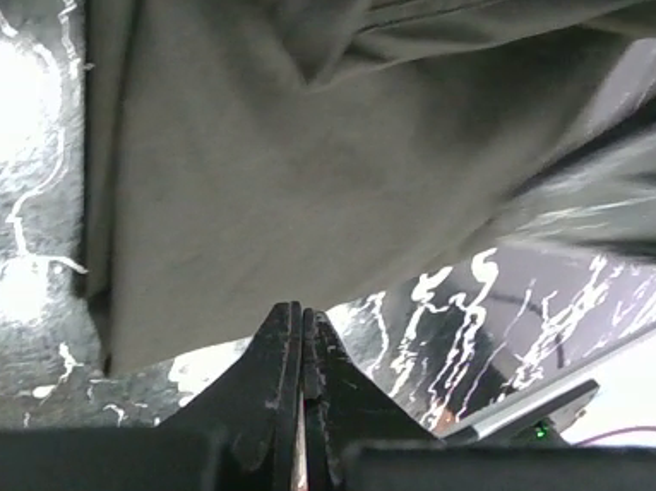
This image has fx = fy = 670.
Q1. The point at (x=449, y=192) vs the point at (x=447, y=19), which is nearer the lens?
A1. the point at (x=447, y=19)

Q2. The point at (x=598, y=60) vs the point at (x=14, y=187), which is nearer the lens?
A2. the point at (x=14, y=187)

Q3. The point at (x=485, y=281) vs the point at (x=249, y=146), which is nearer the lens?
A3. the point at (x=249, y=146)

